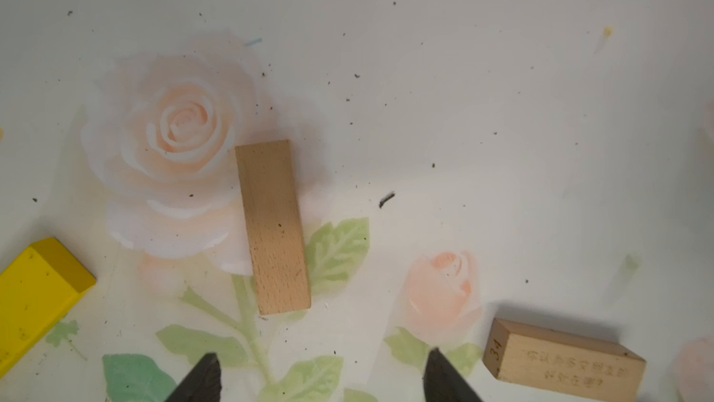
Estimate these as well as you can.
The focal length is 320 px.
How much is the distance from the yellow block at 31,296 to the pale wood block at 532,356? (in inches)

That's roughly 9.4 in.

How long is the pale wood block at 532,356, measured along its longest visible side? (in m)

I'd guess 0.079 m.

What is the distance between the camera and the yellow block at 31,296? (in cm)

Maybe 14.6 cm.

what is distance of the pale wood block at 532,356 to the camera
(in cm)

Maybe 16.1 cm.

